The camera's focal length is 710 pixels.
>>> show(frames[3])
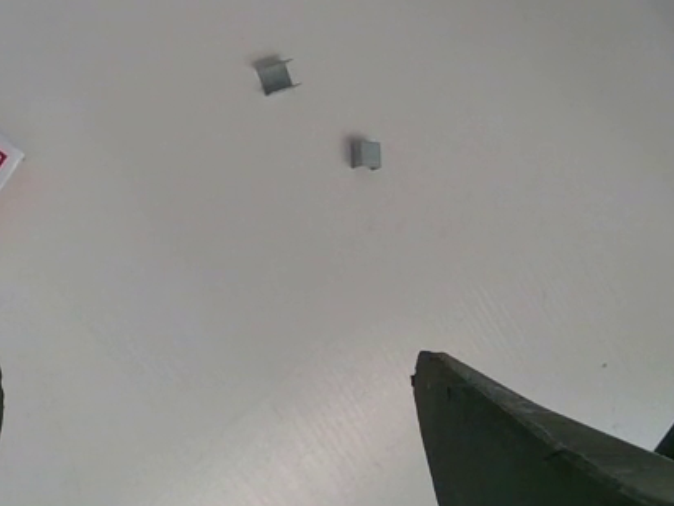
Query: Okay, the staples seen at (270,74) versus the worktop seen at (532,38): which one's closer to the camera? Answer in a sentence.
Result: The staples sit closer.
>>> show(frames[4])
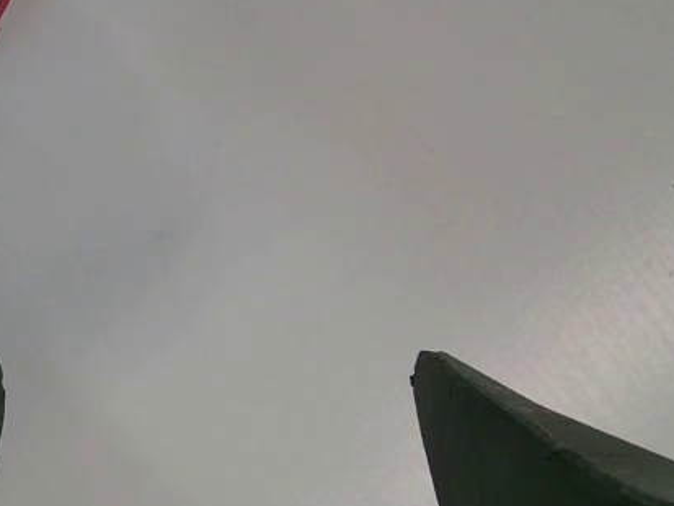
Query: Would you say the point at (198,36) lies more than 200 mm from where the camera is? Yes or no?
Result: Yes.
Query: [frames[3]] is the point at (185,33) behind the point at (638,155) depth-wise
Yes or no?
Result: No.
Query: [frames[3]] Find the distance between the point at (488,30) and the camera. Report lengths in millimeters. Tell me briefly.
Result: Around 428 mm.
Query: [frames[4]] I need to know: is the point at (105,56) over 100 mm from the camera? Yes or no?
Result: Yes.
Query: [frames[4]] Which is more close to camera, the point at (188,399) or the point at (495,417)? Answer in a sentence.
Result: The point at (495,417) is the nearer one.
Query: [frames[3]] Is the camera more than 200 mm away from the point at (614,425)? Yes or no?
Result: Yes.
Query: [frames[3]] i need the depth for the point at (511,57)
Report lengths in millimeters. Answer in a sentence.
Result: The camera is 436 mm from the point at (511,57).
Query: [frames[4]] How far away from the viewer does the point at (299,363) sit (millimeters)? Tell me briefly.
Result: Somewhere near 263 mm.
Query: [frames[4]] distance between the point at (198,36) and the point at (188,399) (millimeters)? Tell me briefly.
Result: Straight line: 134 mm.
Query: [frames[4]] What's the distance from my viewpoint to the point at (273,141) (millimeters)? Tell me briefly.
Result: About 259 mm.
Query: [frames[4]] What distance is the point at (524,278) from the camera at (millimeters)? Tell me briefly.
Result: 271 mm.
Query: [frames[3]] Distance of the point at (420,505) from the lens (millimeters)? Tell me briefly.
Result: 367 mm, roughly.
